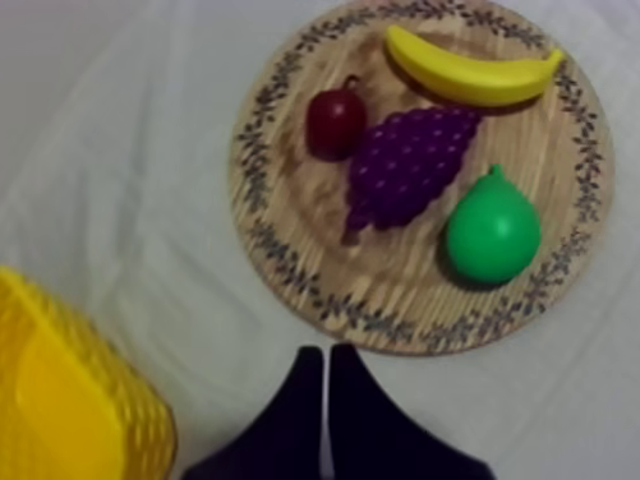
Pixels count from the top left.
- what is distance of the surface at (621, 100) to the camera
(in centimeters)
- 37.1cm.
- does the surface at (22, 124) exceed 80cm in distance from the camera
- no
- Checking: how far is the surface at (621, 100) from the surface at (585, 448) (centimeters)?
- Best guess: 30.0cm.
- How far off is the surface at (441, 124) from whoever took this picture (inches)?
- The surface at (441, 124) sits about 14.4in away.
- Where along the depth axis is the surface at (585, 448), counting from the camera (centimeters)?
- Depth: 32.1cm.
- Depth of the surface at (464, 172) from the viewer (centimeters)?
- 39.3cm from the camera.
